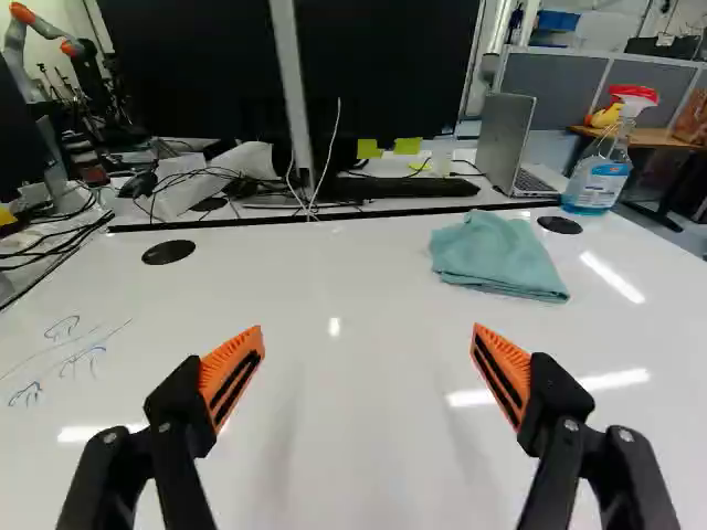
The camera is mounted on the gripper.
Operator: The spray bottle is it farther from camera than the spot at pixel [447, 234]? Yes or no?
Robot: yes
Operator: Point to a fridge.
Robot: I can't tell, because I don't see any fridge.
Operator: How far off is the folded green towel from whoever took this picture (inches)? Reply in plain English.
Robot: The folded green towel has a depth from the camera of 17.2 inches.
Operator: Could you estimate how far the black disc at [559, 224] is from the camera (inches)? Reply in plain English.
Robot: Along the camera's viewing axis, the black disc at [559, 224] is 23.4 inches out.
